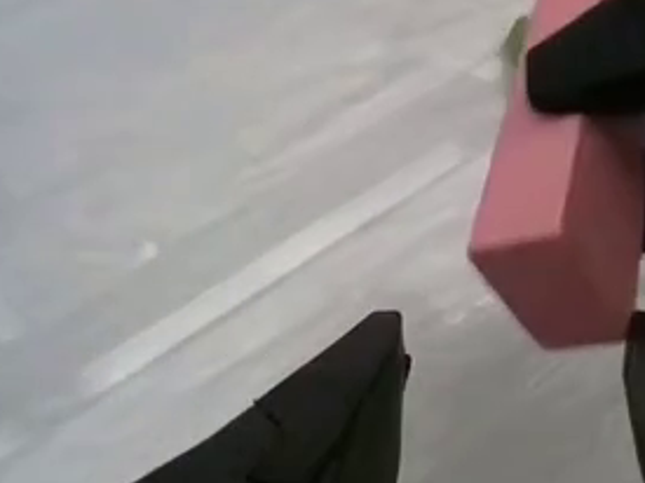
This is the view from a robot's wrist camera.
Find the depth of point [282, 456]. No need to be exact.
Looks like 7 centimeters.
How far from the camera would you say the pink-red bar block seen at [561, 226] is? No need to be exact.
That's 9 centimeters.
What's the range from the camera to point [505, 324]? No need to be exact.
27 centimeters.
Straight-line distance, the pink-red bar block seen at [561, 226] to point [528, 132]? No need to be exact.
Approximately 2 centimeters.
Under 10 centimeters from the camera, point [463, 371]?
No
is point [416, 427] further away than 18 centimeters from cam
Yes
